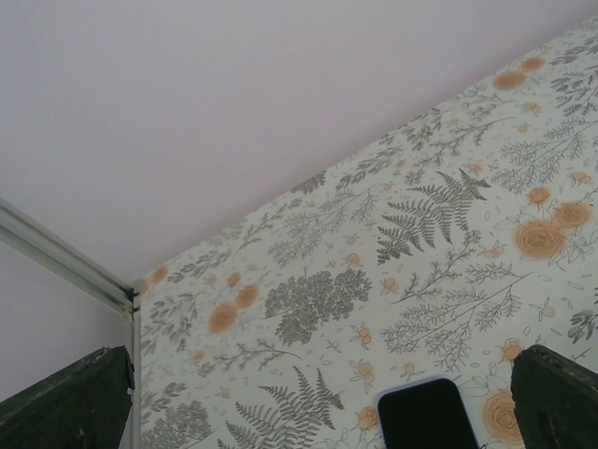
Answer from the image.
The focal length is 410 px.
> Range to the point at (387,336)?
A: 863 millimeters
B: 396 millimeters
B: 396 millimeters
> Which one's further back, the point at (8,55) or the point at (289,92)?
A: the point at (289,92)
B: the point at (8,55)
A: the point at (289,92)
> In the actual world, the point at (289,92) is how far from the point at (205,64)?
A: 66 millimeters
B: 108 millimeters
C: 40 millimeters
B: 108 millimeters
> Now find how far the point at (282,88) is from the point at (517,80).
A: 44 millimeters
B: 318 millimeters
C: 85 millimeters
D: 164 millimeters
B: 318 millimeters
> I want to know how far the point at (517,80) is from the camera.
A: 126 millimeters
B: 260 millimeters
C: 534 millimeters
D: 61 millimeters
C: 534 millimeters
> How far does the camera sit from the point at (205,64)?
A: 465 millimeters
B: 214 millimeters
A: 465 millimeters
